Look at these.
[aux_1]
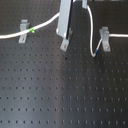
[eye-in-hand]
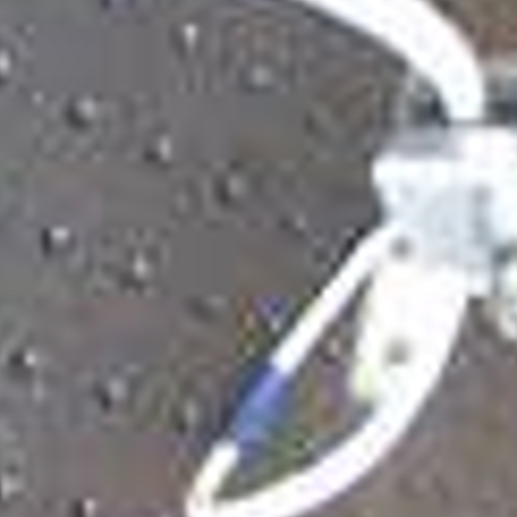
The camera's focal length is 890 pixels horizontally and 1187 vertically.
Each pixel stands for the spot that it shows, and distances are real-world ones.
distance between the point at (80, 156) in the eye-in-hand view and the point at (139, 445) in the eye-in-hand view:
61 mm
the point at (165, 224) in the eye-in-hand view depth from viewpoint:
239 mm
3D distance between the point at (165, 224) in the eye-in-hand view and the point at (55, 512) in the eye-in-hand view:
65 mm
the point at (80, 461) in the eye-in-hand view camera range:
227 mm
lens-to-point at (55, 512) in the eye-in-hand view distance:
223 mm
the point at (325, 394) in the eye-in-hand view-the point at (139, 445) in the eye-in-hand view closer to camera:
the point at (139, 445) in the eye-in-hand view
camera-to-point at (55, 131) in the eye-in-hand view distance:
218 mm
